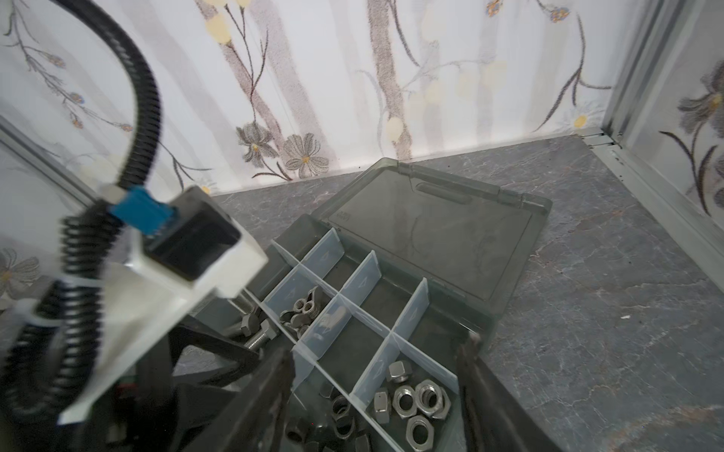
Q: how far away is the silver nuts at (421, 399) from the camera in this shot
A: From where the picture was taken, the silver nuts at (421, 399) is about 9.2 in away.
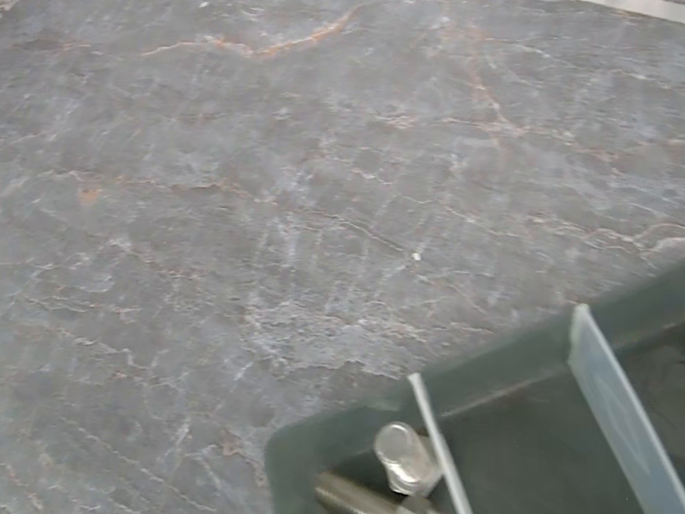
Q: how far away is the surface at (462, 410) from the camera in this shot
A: From where the picture was taken, the surface at (462, 410) is about 9.5 in away.
